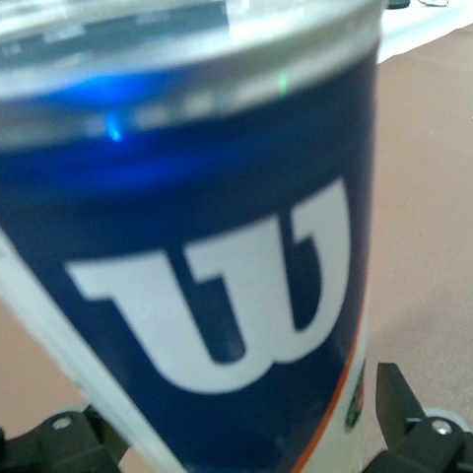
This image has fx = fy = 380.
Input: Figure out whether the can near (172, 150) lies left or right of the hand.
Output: left
